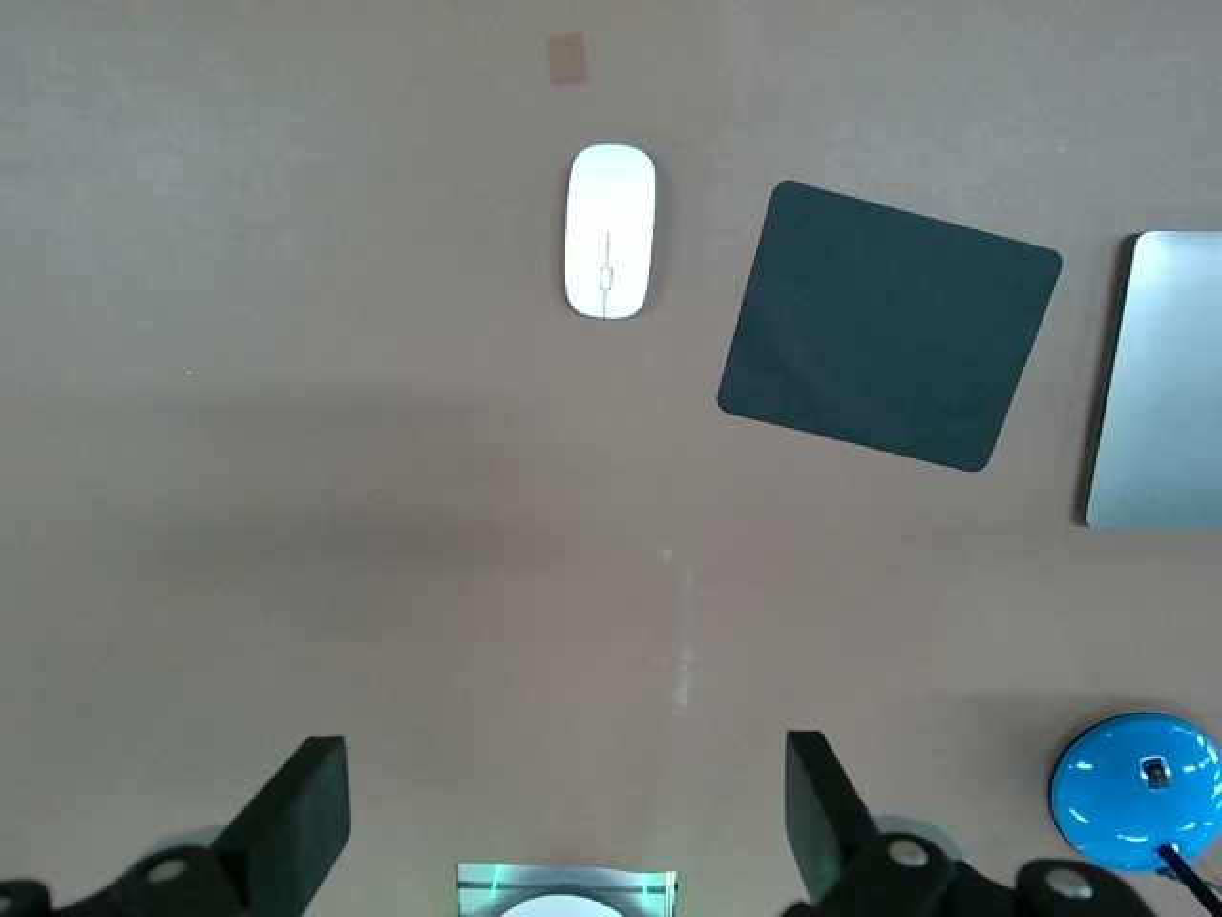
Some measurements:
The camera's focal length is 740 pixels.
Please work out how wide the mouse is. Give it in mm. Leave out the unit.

58

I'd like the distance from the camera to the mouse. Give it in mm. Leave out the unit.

484

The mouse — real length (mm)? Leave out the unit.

113

